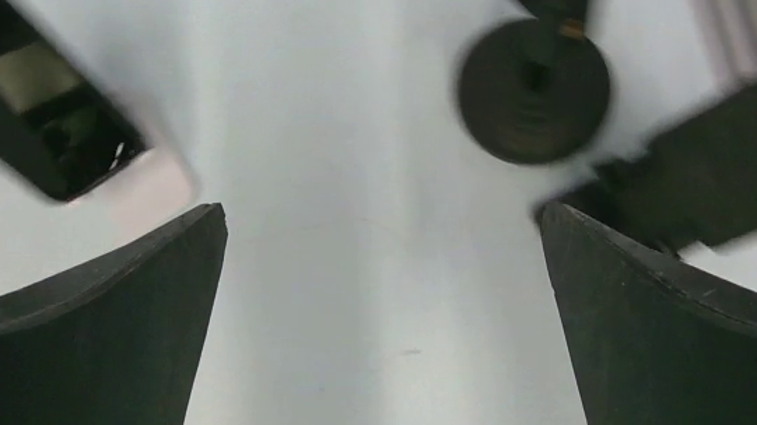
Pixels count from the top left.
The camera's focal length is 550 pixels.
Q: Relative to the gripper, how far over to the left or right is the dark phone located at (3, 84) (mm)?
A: Roughly 212mm left.
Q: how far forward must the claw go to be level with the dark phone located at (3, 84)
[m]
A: Estimated 0.138m.
